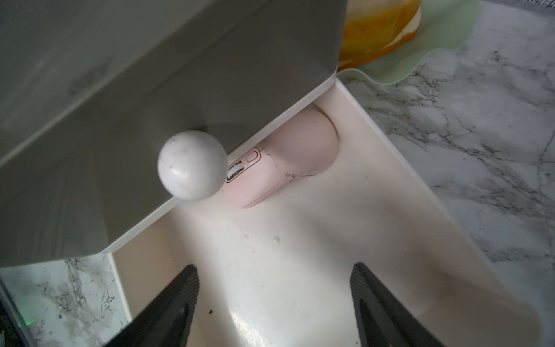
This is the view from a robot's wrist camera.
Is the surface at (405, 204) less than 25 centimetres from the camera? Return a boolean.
true
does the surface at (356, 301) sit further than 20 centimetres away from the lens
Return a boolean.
false
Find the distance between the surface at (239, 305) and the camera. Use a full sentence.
The distance between the camera and the surface at (239, 305) comes out to 16.3 centimetres.
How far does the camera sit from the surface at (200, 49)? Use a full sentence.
Along the camera's viewing axis, the surface at (200, 49) is 6.0 centimetres out.
